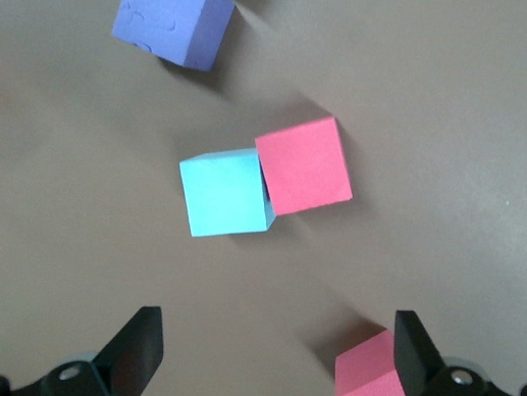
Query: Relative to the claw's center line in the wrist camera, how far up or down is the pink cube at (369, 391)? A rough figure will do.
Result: Down 12 cm.
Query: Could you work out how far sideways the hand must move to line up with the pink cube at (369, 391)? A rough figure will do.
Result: Right 6 cm.
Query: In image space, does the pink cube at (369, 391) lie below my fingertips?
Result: Yes.
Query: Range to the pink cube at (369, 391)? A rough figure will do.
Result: 32 cm.
